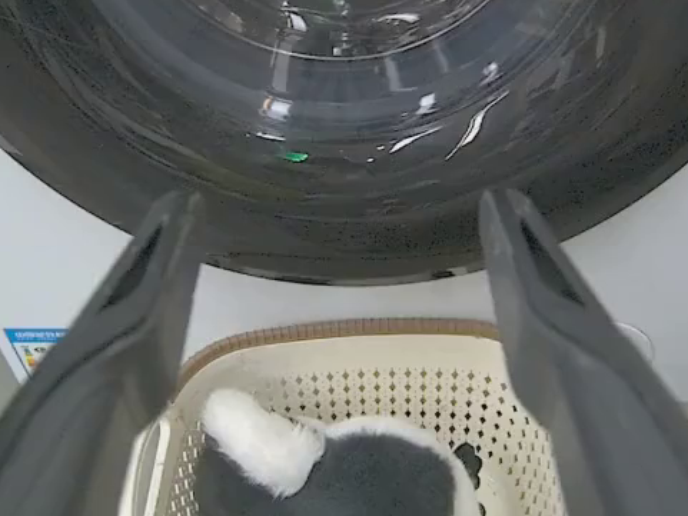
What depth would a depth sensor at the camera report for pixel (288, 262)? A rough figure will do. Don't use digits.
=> Forty-five centimetres
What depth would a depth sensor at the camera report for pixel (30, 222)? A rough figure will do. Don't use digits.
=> Fifty centimetres
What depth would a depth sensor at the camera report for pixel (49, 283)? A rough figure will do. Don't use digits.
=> Fifty-four centimetres
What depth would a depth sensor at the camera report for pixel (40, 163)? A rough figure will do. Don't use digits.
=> Forty-two centimetres
